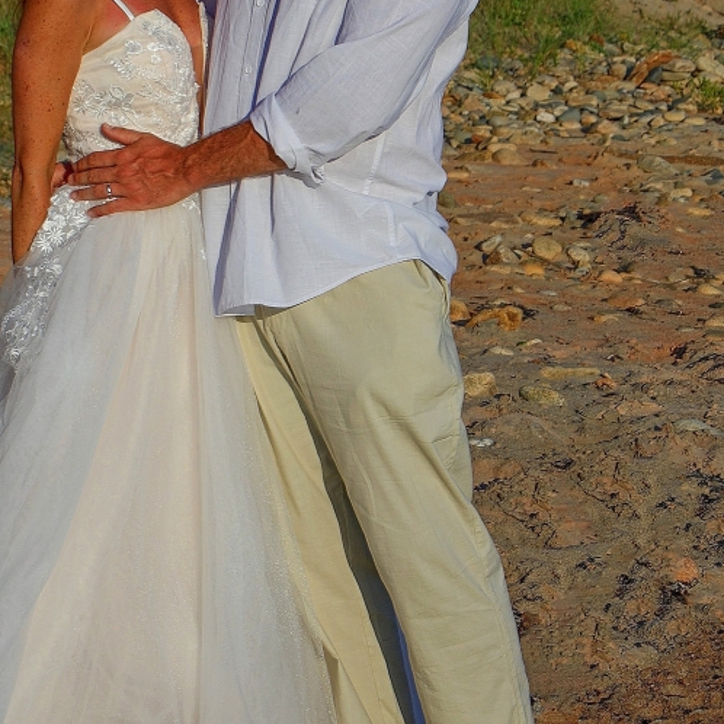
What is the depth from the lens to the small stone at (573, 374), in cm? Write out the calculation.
Edges: (538, 373), (601, 373)
Physical size across the line of sight ~ 20.5 cm
Size in pixels = 601 - 538 = 63 px
Focal length ~ 1530 px
Distance from the camera = focal length * physical size / size in pixels = 1530 * 20.5 / 63 = 497.9 cm
